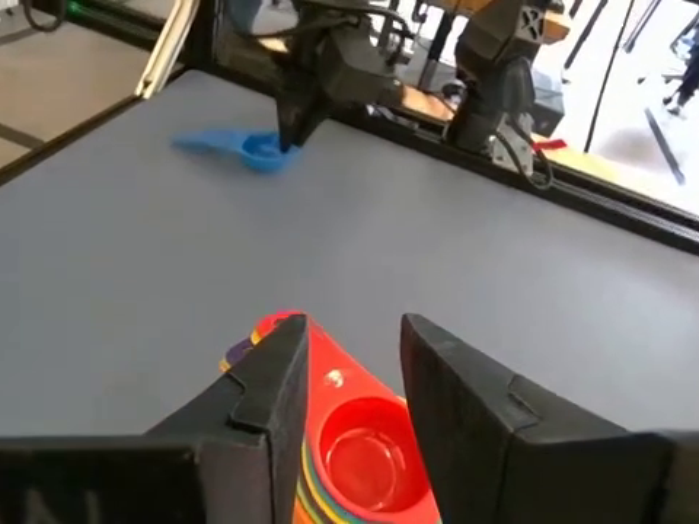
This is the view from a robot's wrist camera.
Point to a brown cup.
I don't see the brown cup anywhere in the frame.
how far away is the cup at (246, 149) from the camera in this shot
roughly 52.9cm
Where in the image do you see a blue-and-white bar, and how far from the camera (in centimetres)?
I can't answer that: there isn't a blue-and-white bar in the photo.
